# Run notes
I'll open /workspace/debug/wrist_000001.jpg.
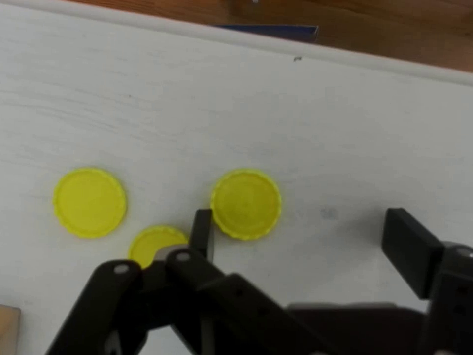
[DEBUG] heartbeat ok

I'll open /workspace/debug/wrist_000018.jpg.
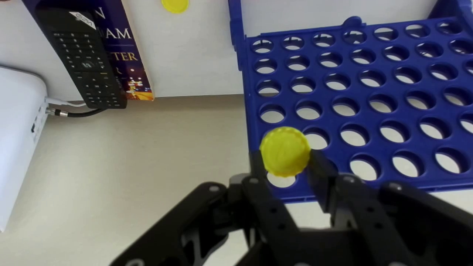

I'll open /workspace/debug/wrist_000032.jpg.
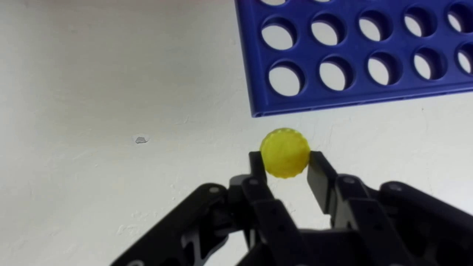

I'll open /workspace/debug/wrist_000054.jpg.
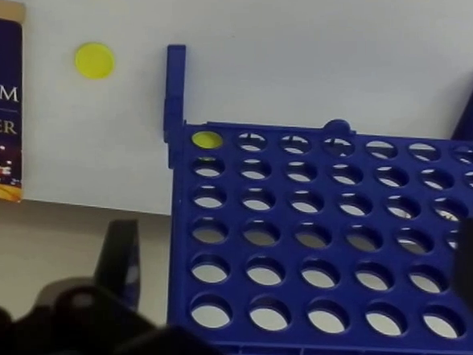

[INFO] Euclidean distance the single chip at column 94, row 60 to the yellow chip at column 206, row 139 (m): 0.115
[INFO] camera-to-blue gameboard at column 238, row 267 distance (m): 0.375
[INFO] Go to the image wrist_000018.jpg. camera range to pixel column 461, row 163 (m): 0.223
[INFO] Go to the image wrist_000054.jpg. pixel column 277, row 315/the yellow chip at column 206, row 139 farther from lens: yellow chip at column 206, row 139
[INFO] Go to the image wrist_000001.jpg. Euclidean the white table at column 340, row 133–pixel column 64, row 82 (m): 0.122
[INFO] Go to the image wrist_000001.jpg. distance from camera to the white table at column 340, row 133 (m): 0.160
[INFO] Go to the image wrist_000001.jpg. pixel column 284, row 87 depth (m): 0.156
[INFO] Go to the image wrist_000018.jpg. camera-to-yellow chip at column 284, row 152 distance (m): 0.171
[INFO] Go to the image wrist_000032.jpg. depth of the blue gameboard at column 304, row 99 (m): 0.177
